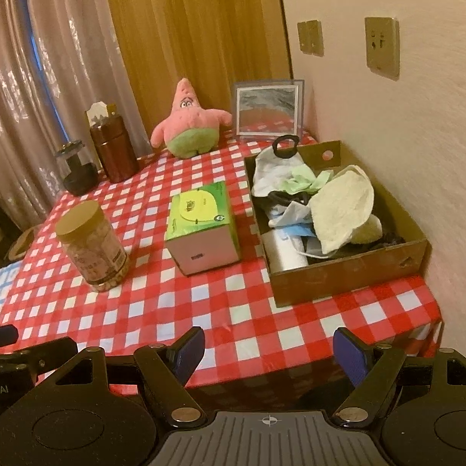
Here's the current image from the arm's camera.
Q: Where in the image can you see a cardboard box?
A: column 350, row 273
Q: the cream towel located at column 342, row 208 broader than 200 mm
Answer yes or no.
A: no
